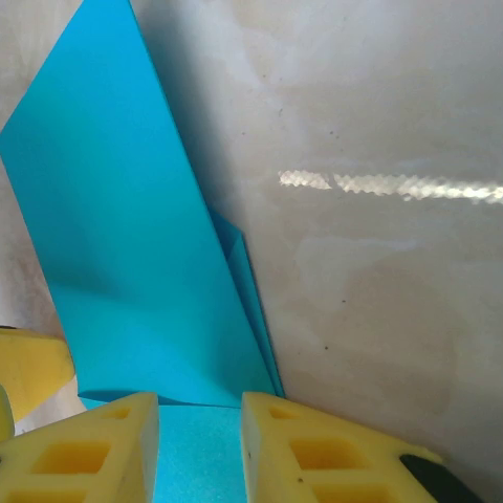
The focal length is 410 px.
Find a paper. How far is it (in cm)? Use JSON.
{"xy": [126, 241], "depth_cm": 10.9}
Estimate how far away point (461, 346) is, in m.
0.061
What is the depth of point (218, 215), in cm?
9.2
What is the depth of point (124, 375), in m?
0.125
